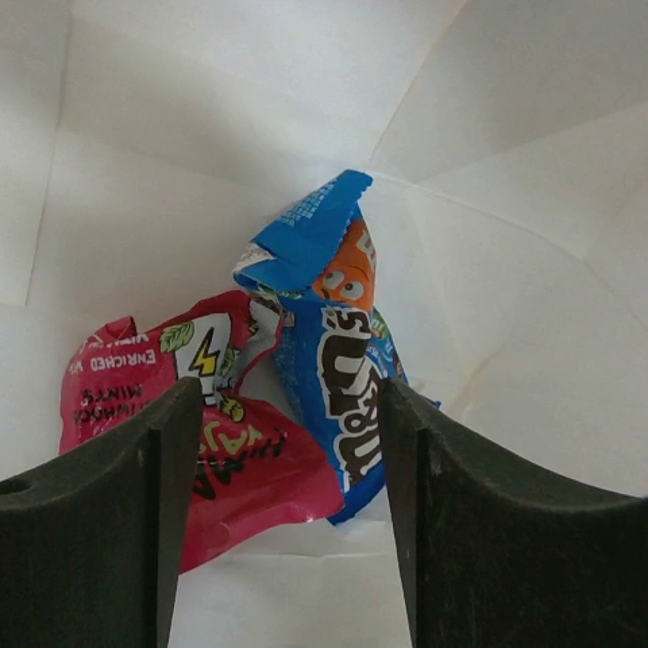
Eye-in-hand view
Which side of the blue packet at (343,371), right or left from the camera's view, can a gripper come in from sideways with no risk of bumping the red packet at (123,381)? right
Suppose the blue packet at (343,371) is to be moved into the red packet at (123,381)'s column of the photo. Is the needed shift toward the left? yes
